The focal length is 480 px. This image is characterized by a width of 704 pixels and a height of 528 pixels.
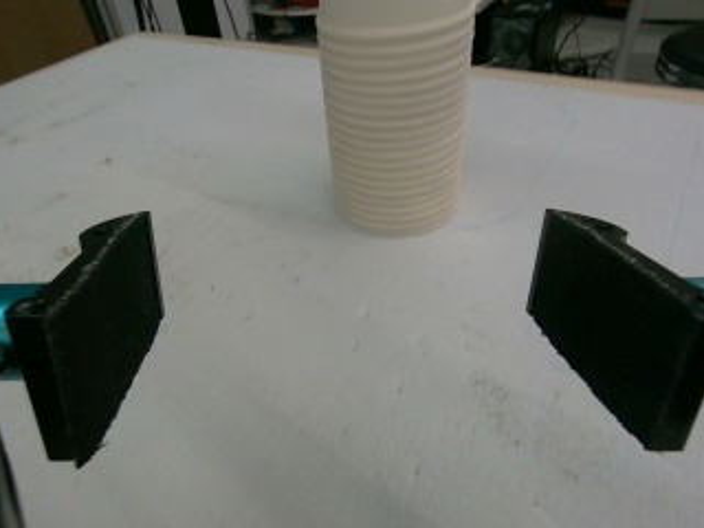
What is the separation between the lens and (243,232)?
0.909ft

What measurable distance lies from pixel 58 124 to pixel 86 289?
1.470ft

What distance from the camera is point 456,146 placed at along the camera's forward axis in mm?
245

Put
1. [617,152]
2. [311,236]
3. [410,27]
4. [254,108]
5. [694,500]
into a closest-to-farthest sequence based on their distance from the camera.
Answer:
[694,500]
[410,27]
[311,236]
[617,152]
[254,108]

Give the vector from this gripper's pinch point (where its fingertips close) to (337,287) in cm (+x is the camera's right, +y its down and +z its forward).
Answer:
(-0.6, 0.5, 12.4)

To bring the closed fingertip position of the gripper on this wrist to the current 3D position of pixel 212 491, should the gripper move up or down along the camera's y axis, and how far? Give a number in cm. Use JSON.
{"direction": "down", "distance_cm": 7.4}

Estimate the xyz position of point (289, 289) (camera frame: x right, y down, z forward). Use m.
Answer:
(-0.032, 0.013, 0.238)

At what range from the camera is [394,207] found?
0.823 ft

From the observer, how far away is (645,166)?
297mm

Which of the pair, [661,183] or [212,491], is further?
[661,183]

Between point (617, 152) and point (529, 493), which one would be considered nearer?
point (529, 493)

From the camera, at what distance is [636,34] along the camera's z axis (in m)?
1.53

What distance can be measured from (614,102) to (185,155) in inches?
12.48

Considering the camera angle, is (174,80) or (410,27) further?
(174,80)

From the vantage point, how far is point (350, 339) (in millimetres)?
212

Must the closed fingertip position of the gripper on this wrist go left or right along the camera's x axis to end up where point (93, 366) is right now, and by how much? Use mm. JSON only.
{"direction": "left", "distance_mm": 41}

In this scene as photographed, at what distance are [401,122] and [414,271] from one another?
72mm

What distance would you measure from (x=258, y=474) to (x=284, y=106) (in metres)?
0.32

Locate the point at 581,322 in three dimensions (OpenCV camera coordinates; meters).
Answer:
(0.044, 0.011, 0.096)

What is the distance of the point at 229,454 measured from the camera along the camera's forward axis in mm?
174

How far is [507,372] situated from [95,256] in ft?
0.53

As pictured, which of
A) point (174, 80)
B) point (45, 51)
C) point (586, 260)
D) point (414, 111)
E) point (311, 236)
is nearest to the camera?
point (586, 260)

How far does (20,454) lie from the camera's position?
177 millimetres

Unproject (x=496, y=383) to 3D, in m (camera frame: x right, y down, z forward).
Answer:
(0.055, 0.047, 0.191)

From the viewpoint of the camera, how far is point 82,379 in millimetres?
72

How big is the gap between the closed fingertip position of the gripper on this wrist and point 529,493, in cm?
10.2

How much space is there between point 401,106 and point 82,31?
2020 millimetres
